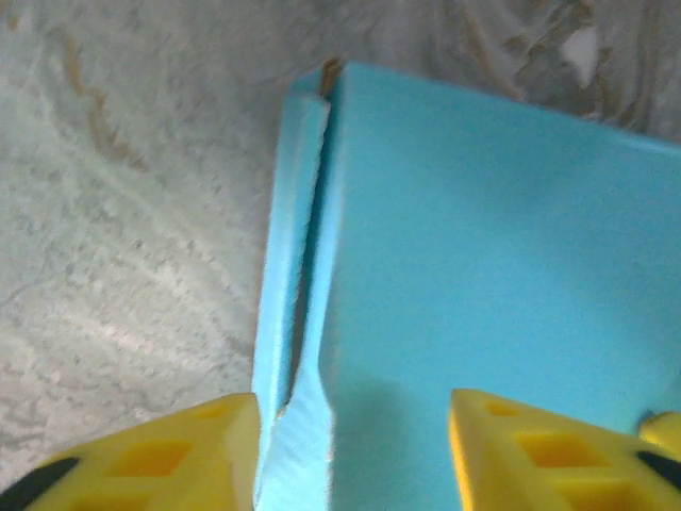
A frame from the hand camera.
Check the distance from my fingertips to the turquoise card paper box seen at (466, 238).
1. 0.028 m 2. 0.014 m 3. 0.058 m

3

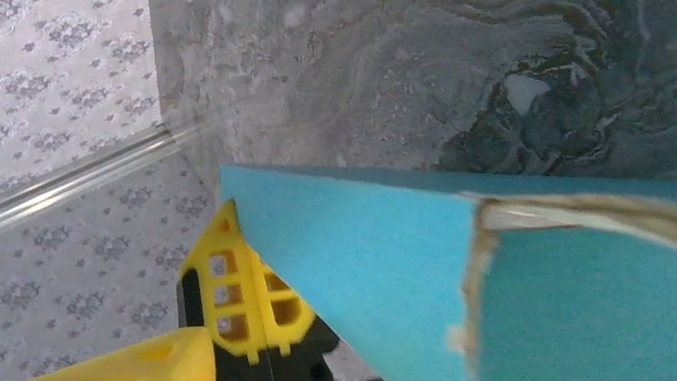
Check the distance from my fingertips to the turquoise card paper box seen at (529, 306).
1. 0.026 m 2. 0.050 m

2

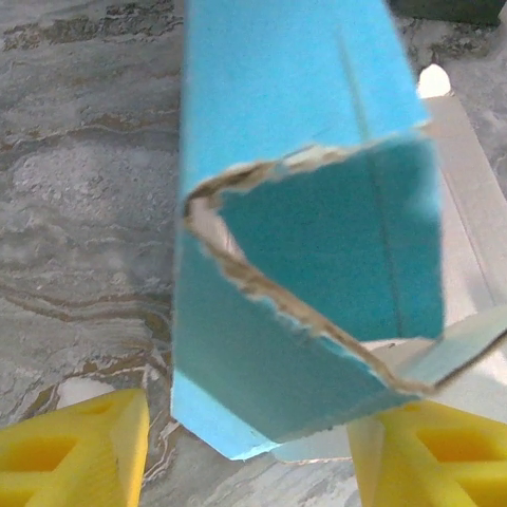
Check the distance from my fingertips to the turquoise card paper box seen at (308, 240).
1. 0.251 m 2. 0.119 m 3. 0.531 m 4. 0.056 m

4

